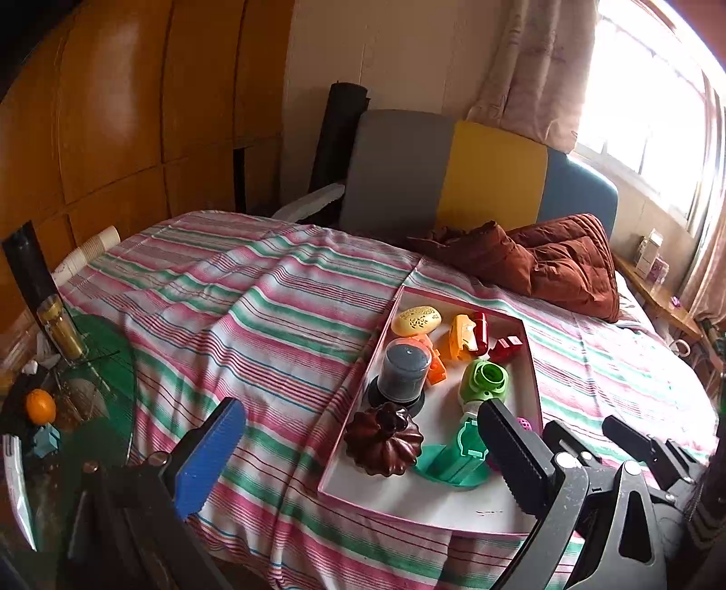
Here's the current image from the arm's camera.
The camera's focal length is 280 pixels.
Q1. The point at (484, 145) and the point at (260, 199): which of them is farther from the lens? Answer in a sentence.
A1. Depth comparison of the point at (484, 145) and the point at (260, 199): the farther is the point at (260, 199).

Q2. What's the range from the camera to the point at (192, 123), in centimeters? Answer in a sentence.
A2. The camera is separated from the point at (192, 123) by 68.3 cm.

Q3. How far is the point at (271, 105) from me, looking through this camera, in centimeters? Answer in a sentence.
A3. From the viewpoint of this photo, the point at (271, 105) is 103.2 cm away.

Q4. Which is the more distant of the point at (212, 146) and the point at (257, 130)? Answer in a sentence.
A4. When the point at (212, 146) and the point at (257, 130) are compared by camera distance, the farther is the point at (257, 130).

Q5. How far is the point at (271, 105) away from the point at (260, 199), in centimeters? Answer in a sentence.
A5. The point at (271, 105) and the point at (260, 199) sit about 51.2 cm from each other.

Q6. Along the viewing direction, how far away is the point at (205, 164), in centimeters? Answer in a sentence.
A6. From the lens, the point at (205, 164) is about 84.2 cm away.

